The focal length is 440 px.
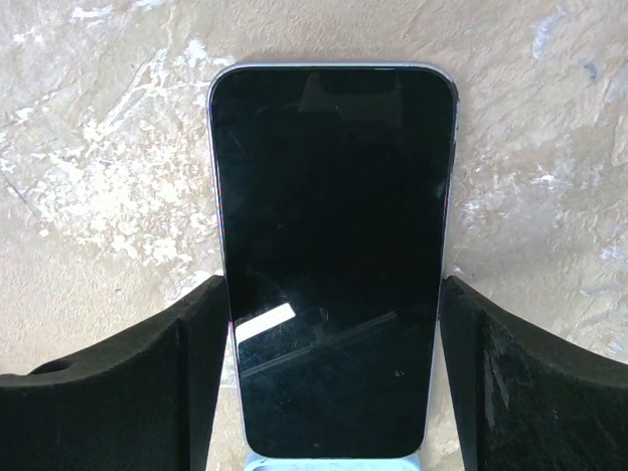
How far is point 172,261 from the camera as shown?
15.7 centimetres

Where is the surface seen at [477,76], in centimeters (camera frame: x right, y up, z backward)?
(4.7, 4.5, -12.2)

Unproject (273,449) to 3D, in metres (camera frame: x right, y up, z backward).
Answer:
(-0.016, -0.083, -0.168)

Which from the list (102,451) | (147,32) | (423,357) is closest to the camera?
(102,451)

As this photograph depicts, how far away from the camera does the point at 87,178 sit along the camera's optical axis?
147mm

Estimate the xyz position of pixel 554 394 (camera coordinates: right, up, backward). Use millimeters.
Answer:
(38, -25, -67)

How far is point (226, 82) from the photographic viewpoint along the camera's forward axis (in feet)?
0.408

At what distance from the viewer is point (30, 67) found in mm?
133

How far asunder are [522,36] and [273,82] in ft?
0.230

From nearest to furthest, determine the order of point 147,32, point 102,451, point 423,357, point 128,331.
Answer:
point 102,451
point 128,331
point 147,32
point 423,357

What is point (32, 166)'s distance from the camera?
0.481 feet

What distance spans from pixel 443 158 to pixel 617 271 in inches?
3.04

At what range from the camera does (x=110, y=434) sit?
0.233ft

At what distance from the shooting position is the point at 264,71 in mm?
123

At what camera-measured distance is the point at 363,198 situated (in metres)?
0.132

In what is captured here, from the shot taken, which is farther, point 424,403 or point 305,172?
point 424,403

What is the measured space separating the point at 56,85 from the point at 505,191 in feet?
0.463

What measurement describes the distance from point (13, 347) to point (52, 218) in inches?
2.56

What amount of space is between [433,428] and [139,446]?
13.6 cm

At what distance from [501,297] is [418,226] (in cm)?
4.6

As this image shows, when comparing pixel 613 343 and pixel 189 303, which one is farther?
pixel 613 343

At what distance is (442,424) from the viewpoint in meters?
0.179

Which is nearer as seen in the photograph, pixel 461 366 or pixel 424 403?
pixel 461 366
